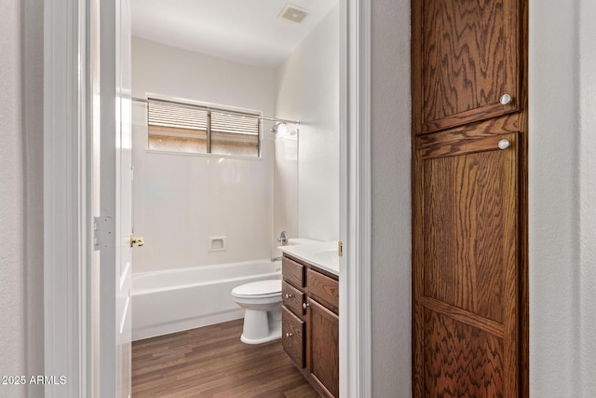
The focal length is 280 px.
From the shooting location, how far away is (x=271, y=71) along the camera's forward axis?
3.52 metres

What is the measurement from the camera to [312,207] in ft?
8.61

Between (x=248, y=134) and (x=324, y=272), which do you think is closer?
(x=324, y=272)

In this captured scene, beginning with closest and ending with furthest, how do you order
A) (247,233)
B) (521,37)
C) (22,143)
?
(22,143) → (521,37) → (247,233)

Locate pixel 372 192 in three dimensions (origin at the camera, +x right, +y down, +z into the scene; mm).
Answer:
(313, -27, 1165)

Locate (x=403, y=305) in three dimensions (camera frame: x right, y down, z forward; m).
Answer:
(0.48, 0.48, 1.27)

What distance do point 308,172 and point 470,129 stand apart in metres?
1.74

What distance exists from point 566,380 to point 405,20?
145cm

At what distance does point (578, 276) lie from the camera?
790 millimetres

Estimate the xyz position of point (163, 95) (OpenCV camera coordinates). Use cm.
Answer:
(-143, -110, 297)

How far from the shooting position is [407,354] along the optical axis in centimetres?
127

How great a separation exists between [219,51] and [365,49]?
2.47 metres

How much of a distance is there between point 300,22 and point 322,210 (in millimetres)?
1688

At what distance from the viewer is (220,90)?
3.24 meters

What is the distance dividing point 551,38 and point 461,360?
1.14 metres

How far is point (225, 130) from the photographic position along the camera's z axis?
3.33 meters

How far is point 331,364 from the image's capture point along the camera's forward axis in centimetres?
147

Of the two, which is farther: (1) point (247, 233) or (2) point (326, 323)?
(1) point (247, 233)

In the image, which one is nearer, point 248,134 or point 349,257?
point 349,257

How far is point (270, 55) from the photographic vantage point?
3143 millimetres

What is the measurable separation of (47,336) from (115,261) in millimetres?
261

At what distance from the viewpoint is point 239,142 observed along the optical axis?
3412 millimetres

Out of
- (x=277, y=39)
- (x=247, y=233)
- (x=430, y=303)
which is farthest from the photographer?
(x=247, y=233)
